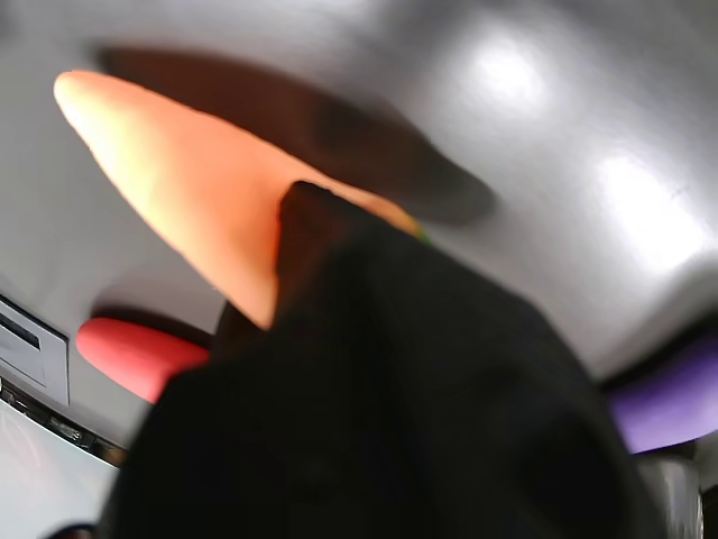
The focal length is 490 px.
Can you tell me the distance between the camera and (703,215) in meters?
0.115

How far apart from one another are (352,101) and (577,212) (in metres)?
0.071

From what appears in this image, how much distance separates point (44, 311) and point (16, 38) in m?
0.174

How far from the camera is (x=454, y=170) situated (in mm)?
126

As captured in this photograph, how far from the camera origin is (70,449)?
394 millimetres

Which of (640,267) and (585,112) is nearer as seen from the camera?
(585,112)

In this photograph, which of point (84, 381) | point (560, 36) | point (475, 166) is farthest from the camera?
point (84, 381)

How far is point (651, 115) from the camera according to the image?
0.322 feet

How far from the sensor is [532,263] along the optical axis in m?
0.145

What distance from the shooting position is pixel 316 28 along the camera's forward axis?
4.00 inches

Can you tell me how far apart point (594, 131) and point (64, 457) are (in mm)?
502

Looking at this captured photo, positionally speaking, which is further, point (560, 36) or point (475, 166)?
point (475, 166)

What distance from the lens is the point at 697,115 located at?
0.093 m

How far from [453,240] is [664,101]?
0.078 metres

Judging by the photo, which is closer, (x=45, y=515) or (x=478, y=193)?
(x=478, y=193)

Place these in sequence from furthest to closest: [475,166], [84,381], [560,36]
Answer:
1. [84,381]
2. [475,166]
3. [560,36]

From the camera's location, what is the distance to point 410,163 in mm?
127

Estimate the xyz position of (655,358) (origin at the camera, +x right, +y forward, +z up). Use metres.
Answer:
(0.133, 0.170, -0.037)

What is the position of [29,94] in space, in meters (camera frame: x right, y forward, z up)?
(-0.108, 0.123, 0.061)

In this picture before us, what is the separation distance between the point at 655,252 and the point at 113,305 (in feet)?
0.744

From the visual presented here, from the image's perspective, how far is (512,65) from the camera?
0.100m

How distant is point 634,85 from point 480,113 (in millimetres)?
43

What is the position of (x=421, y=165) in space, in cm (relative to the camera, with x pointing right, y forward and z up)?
(2.0, 12.7, 2.9)
